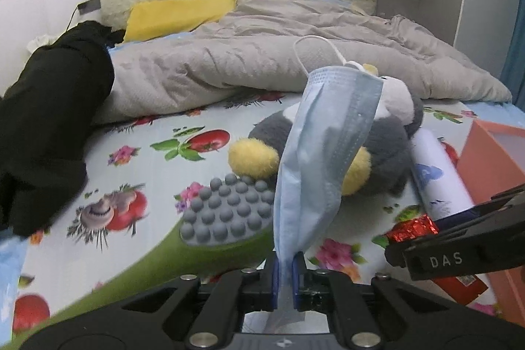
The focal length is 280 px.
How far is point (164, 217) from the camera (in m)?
0.300
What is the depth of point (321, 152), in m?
0.138
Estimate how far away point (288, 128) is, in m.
0.292
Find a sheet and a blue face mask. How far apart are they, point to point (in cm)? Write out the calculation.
Sheet: at (195, 70), depth ≈ 45.3 cm
Blue face mask: at (334, 118), depth ≈ 13.6 cm
Gap in the image plane ≈ 27.0 cm
Depth gap = 45.3 - 13.6 = 31.7 cm
Straight-line distance = sqrt(gap in the image plane^2 + depth gap^2) = sqrt(27.0^2 + 31.7^2) = 41.6 cm
